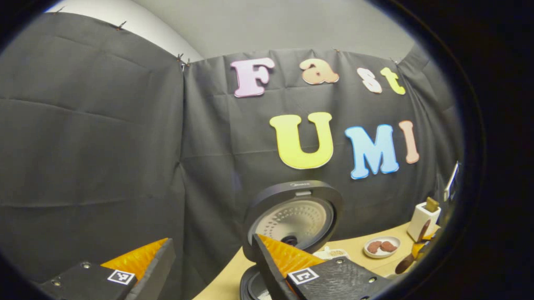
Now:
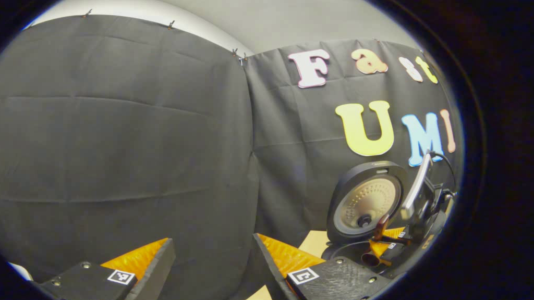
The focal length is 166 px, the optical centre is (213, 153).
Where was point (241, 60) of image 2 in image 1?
[183, 65]
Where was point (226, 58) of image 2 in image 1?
[166, 63]
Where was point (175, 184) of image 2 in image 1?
[92, 194]
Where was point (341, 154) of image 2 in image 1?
[272, 167]
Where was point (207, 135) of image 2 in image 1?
[129, 144]
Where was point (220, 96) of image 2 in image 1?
[150, 102]
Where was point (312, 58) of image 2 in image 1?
[255, 67]
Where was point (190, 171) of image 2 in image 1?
[108, 181]
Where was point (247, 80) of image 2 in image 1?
[184, 87]
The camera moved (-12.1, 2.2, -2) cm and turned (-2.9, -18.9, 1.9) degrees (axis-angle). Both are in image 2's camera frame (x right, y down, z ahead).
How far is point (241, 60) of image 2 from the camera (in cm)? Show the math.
Match in image 1: (183, 65)
Lens distortion: too large to triangulate
Depth ≈ 123.3 cm
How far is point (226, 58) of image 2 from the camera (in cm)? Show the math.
Match in image 1: (166, 63)
Lens distortion: too large to triangulate
Depth ≈ 109.0 cm
